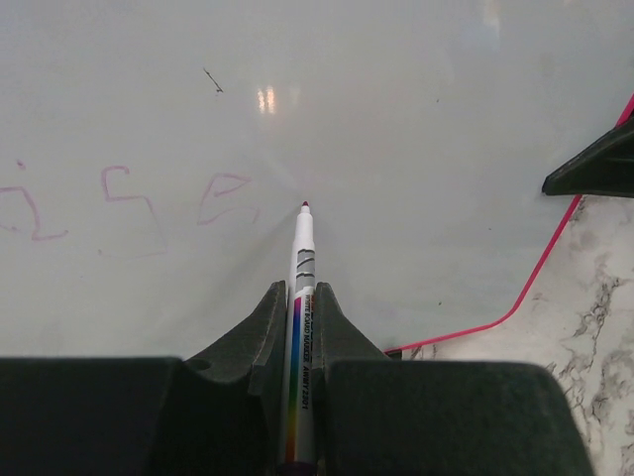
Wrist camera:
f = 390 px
What's the depth of the spot at pixel (x=582, y=427) in this frame? In cm, please.
The spot at pixel (x=582, y=427) has a depth from the camera of 34.3 centimeters.
Let me know the depth of the spot at pixel (x=340, y=175). In cm, please.
The estimated depth of the spot at pixel (x=340, y=175) from the camera is 19.8 centimeters.
From the camera, how far is the spot at pixel (x=114, y=176)? In cm, please.
The depth at the spot at pixel (x=114, y=176) is 16.5 centimeters.
Out of the spot at pixel (x=182, y=105) and the spot at pixel (x=575, y=84), which one is the farther away?
Looking at the spot at pixel (x=182, y=105) and the spot at pixel (x=575, y=84), the one further back is the spot at pixel (x=575, y=84).
closer one? the spot at pixel (x=132, y=229) / the spot at pixel (x=613, y=152)
Between the spot at pixel (x=132, y=229) and the spot at pixel (x=613, y=152), the one that comes first in depth is the spot at pixel (x=132, y=229).
Distance, the spot at pixel (x=575, y=84) to the spot at pixel (x=613, y=152)? In cm, please.
The vector from the spot at pixel (x=575, y=84) to the spot at pixel (x=613, y=152) has a length of 5.6 centimeters.
Based on this photo, what's the distance between the spot at pixel (x=132, y=229) and the spot at pixel (x=114, y=176)? In cm, please.
Straight-line distance, the spot at pixel (x=132, y=229) to the spot at pixel (x=114, y=176): 3.0 centimeters.
